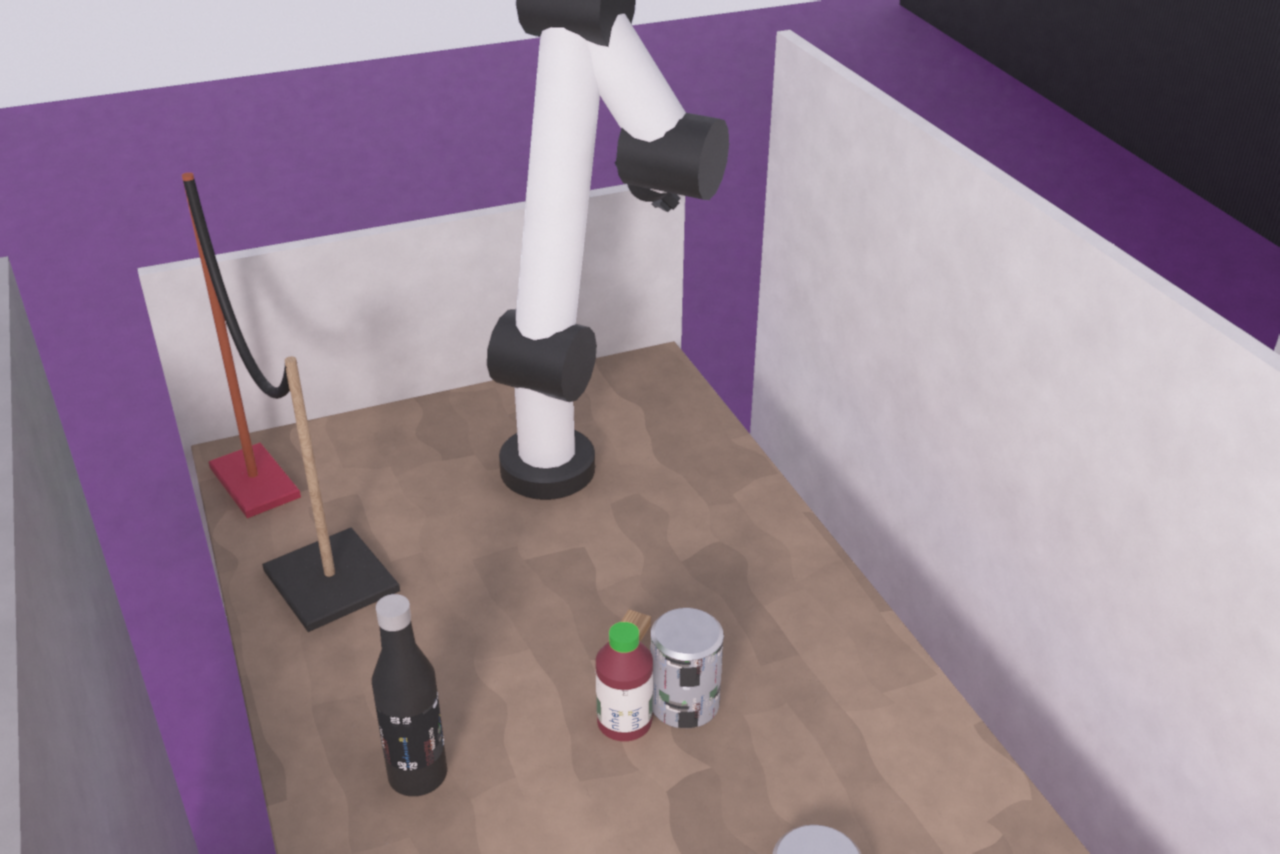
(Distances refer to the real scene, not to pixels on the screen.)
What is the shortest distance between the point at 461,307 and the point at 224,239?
2.591 m

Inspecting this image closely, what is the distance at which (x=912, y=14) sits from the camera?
5.940 meters

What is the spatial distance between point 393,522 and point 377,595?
14.5 centimetres

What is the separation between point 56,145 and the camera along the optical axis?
469.8 cm

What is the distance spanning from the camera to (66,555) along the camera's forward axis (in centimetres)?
142.6

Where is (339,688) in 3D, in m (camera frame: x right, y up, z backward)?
(-0.325, -0.283, -1.389)

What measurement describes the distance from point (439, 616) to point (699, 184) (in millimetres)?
580

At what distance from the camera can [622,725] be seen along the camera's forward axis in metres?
1.317

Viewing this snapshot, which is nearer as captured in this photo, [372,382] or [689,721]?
[689,721]

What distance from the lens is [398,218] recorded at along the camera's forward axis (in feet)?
13.876

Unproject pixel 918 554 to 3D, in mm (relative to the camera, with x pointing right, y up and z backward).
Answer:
(373, -171, -1719)

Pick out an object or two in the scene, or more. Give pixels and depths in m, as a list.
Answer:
- bottle (407, 704): 1.197 m

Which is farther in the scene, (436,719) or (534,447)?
(534,447)

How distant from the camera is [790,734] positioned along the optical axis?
4.395ft

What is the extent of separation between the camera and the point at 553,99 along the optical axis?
144.9 cm

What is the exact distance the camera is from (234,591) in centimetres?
151.2

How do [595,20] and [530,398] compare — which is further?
[530,398]

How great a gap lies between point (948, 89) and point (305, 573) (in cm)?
429.9
